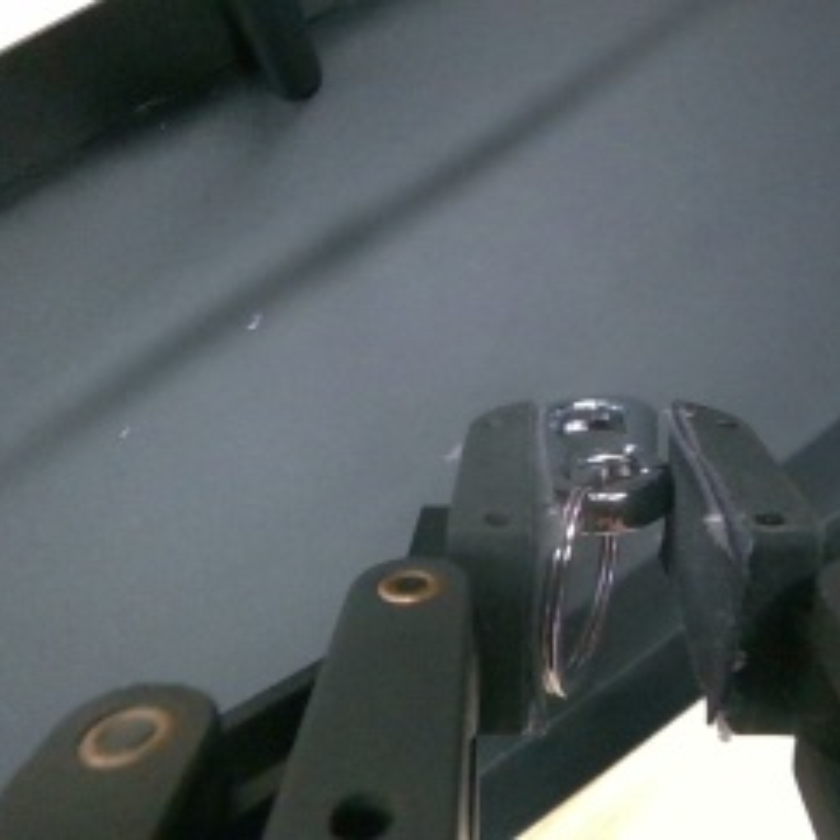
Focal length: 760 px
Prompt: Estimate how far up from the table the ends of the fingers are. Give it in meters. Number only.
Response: 0.045

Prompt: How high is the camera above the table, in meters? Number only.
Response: 0.157

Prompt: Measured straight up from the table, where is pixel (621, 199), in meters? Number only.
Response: 0.000

